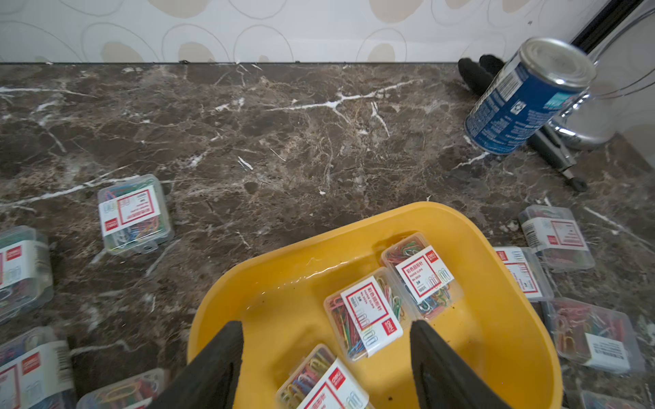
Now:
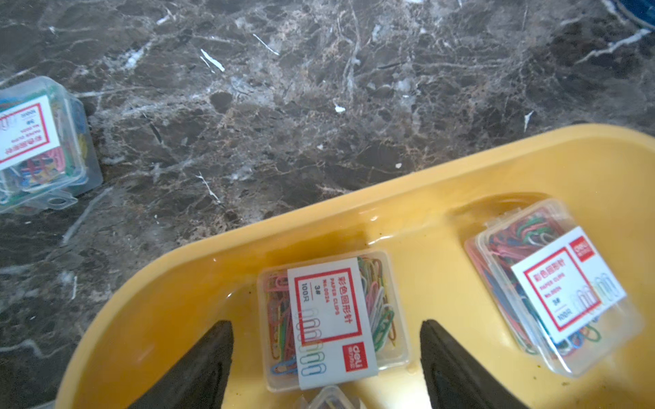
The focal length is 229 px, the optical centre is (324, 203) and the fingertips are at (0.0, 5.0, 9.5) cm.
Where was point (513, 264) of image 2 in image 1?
[396, 265]
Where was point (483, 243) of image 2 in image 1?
[384, 256]
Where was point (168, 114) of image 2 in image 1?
[217, 194]
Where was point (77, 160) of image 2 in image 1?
[165, 222]
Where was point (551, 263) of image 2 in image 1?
[415, 264]
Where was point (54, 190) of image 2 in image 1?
[150, 240]
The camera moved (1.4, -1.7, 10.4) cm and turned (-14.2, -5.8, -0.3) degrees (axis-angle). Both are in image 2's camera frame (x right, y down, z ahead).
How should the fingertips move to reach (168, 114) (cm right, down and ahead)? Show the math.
In image 1: (217, 194)
Lens distortion: small
Without the rotation = (217, 194) rotated by (14.2, 5.8, 0.3) degrees = (241, 136)
Parallax in x = 241 - 168 = 73 px
Pixels from centre = 241 - 324 = -83 px
Depth = (focal length * move right - pixels from centre * move ahead) / parallax = (229 * 1.4 - (-83) * 10.4) / 73 = (320.6 - (-863.2)) / 73 = 1183.8 / 73 = 16.2 cm
Right of the camera ≈ -11.1 cm
Down from the camera ≈ -6.0 cm
From the fingertips = (right, down, depth) - fingertips = (-11.1, -6.0, 16.2) - (0.0, 5.0, 9.5) = (-11.1, -11.0, 6.7) cm
Between the fingers? no
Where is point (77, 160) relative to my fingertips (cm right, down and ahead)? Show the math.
In image 1: (165, 222)
Lens distortion: small
Without the rotation = (165, 222) rotated by (14.2, 5.8, 0.3) degrees = (196, 165)
Parallax in x = 196 - 77 = 119 px
Pixels from centre = 196 - 324 = -128 px
Depth = (focal length * move right - pixels from centre * move ahead) / parallax = (229 * 1.4 - (-128) * 10.4) / 119 = (320.6 - (-1331.2)) / 119 = 1651.8 / 119 = 13.9 cm
Right of the camera = (x - centre x) * depth / focal length = (77 - 324) * 13.9 / 229 = -15.0 cm
Down from the camera = (y - centre y) * depth / focal length = (160 - 203) * 13.9 / 229 = -2.6 cm
From the fingertips = (right, down, depth) - fingertips = (-15.0, -2.6, 13.9) - (0.0, 5.0, 9.5) = (-15.0, -7.6, 4.4) cm
Between the fingers? no
